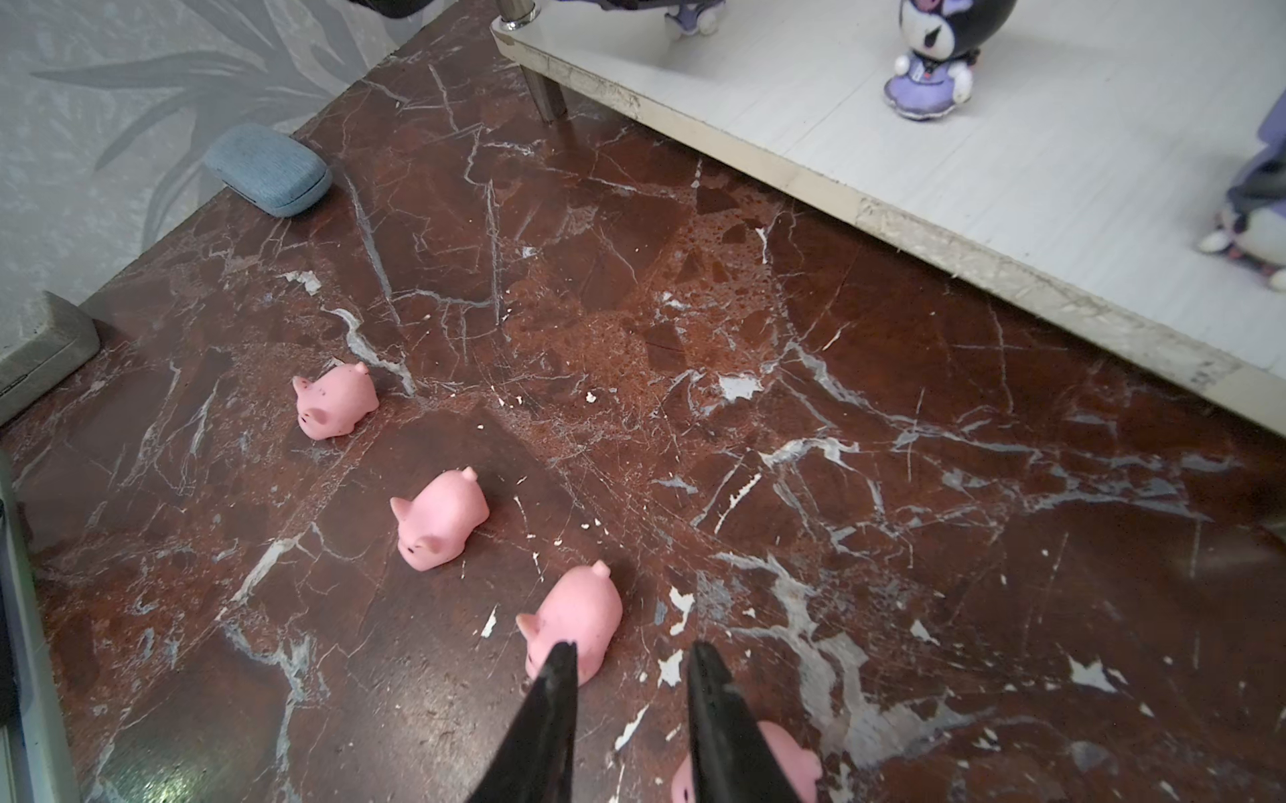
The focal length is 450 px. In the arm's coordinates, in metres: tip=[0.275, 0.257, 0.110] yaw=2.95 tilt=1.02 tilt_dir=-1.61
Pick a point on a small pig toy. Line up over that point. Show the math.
Small pig toy: pixel (578, 614)
Spot straight below the gripper: (682, 676)
Error right in the image: about -0.035 m
Error up in the image: about 0.020 m
Image right, in the arm's axes = (cos(yaw), sin(yaw)) = (cos(2.95), sin(2.95)) = (-0.982, 0.190)
Image up, in the arm's axes = (-sin(yaw), cos(yaw)) = (-0.190, -0.982)
Move = error right * image right + error up * image up = -0.035 * (-0.982, 0.190) + 0.020 * (-0.190, -0.982) = (0.031, -0.026) m
Target = tip + move = (0.275, 0.257) + (0.031, -0.026) = (0.306, 0.231) m
Length of the move = sqrt(0.031^2 + (-0.026)^2) = 0.040 m
Lined up before the move (within 0.02 m)? 0.040 >= 0.02, so no
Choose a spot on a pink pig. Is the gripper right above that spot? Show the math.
Pink pig: pixel (332, 403)
Spot straight below the gripper: (682, 676)
Error right in the image: about -0.188 m
Error up in the image: about 0.129 m
Image right, in the arm's axes = (cos(yaw), sin(yaw)) = (cos(2.95), sin(2.95)) = (-0.982, 0.190)
Image up, in the arm's axes = (-sin(yaw), cos(yaw)) = (-0.190, -0.982)
Move = error right * image right + error up * image up = -0.188 * (-0.982, 0.190) + 0.129 * (-0.190, -0.982) = (0.160, -0.162) m
Target = tip + move = (0.275, 0.257) + (0.160, -0.162) = (0.435, 0.095) m
Length of the move = sqrt(0.160^2 + (-0.162)^2) = 0.228 m
Lined up (within 0.02 m)? 0.228 >= 0.02, so no
